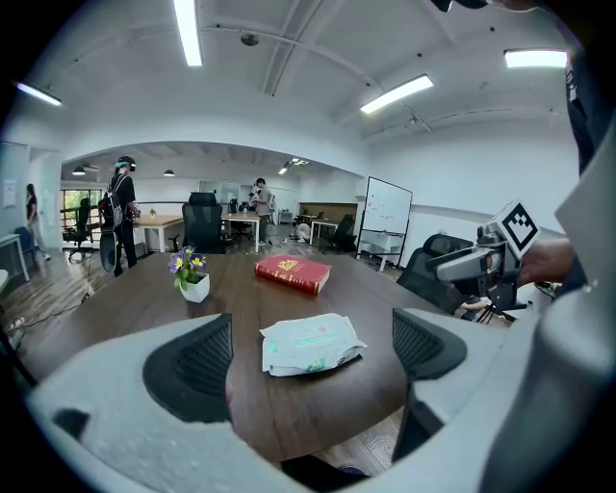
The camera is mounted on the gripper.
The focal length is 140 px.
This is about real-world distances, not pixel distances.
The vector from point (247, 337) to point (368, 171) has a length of 427 centimetres.
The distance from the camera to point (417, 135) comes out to 232 centimetres.
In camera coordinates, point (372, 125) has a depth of 285 centimetres.
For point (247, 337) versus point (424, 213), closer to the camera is point (247, 337).
